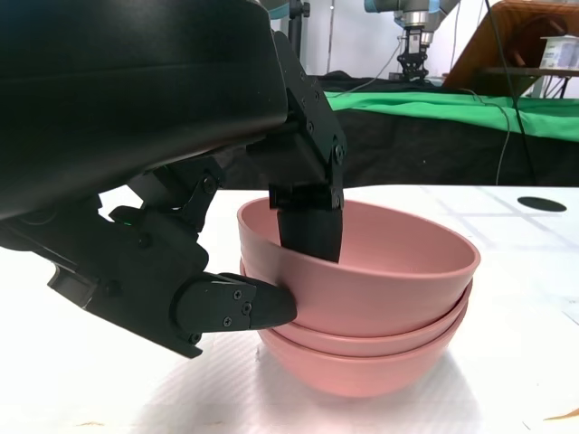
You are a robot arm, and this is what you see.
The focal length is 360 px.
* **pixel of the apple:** No apple in view.
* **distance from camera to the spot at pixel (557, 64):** 28.8 in.
